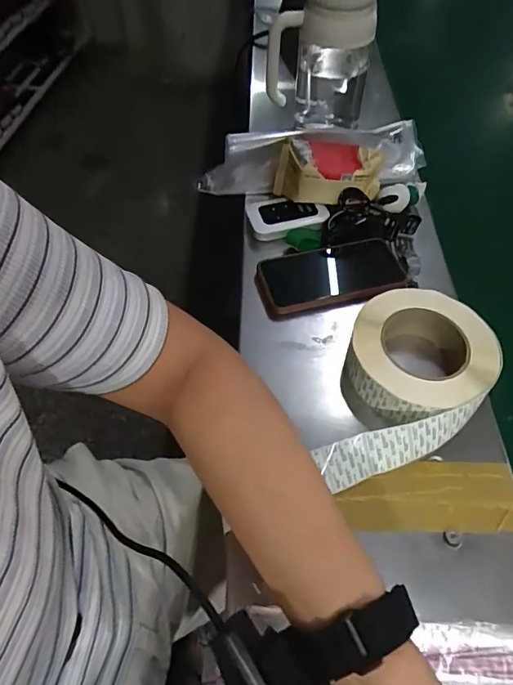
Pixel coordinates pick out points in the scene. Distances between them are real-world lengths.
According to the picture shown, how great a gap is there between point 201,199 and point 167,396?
217.7cm

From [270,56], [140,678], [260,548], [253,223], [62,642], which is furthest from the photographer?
[270,56]

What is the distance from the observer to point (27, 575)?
8.64 inches

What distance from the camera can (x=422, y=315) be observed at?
1.541 ft

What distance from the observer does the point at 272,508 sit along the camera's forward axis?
0.271 meters

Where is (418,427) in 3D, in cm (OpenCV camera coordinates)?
(13.7, 7.1, 39.6)

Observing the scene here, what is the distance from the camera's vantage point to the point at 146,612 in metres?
0.394

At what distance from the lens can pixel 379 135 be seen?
2.037 feet

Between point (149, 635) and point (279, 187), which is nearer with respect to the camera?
point (149, 635)

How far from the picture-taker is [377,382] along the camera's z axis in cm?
41.4

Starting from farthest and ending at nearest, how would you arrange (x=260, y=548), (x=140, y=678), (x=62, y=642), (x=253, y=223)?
(x=253, y=223) > (x=140, y=678) > (x=62, y=642) > (x=260, y=548)

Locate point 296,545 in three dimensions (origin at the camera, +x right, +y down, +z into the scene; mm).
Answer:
(22, 113, 262)

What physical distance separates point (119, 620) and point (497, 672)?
0.887 ft

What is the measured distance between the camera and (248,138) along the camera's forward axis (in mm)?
577

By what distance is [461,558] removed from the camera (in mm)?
369

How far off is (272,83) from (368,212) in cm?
24.1

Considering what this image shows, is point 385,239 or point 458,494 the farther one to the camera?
point 385,239

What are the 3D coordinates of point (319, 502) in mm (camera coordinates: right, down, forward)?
(36, 91, 268)

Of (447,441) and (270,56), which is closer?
(447,441)

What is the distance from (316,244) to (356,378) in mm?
190

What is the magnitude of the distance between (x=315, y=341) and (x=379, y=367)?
8.4 centimetres

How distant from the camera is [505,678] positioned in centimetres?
30.4

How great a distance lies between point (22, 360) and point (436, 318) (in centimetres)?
37.4
